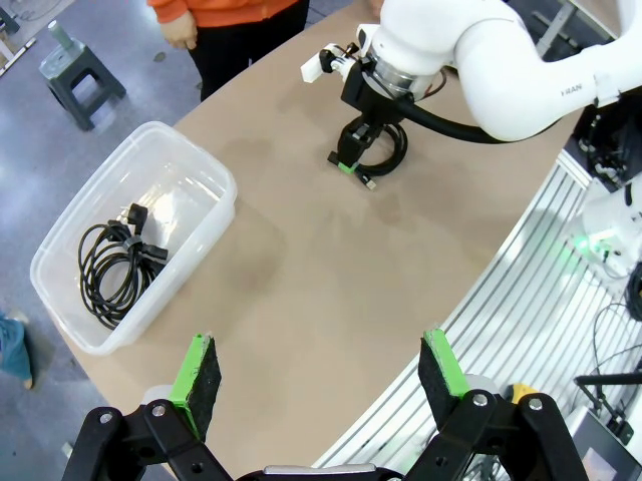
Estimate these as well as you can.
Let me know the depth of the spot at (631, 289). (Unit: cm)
70 centimeters

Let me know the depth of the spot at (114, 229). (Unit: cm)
52 centimeters

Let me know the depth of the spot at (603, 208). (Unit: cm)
68 centimeters

